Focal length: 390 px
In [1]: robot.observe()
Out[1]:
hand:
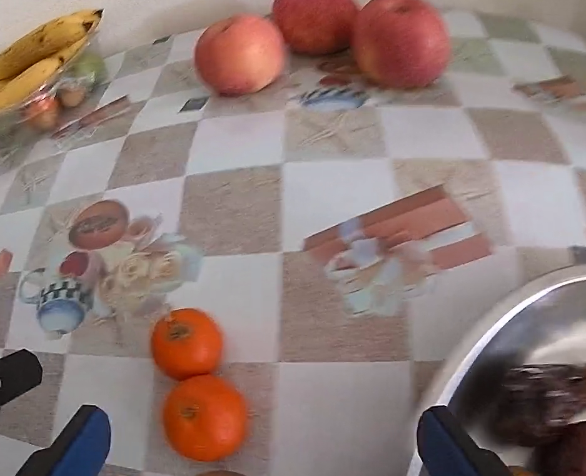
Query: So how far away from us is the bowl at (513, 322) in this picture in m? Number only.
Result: 0.151
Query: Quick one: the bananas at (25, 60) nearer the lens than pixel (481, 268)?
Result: nope
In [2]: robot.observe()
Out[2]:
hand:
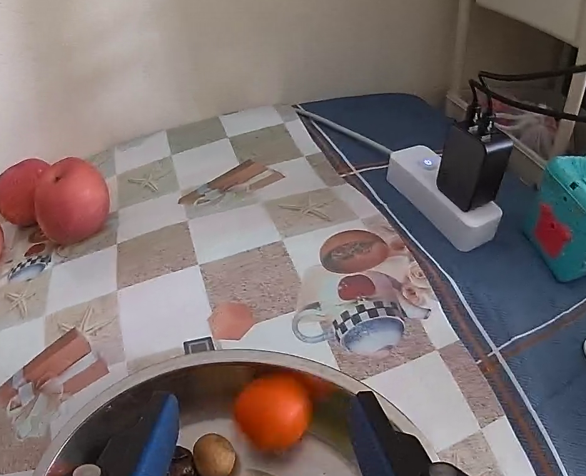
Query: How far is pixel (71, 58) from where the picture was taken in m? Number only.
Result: 0.364
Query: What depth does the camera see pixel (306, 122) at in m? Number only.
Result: 0.457
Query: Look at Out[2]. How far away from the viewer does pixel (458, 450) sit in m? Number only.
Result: 0.189
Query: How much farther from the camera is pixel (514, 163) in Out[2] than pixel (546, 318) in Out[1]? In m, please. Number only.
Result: 0.263
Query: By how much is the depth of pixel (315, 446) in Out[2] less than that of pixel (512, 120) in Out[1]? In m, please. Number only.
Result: 0.053
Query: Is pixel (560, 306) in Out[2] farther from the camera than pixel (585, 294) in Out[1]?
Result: yep
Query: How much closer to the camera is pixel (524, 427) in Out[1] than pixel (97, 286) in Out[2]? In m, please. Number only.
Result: 0.152
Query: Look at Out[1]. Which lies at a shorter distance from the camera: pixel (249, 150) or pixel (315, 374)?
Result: pixel (315, 374)
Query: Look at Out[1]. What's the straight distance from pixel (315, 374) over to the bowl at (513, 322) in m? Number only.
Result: 0.099
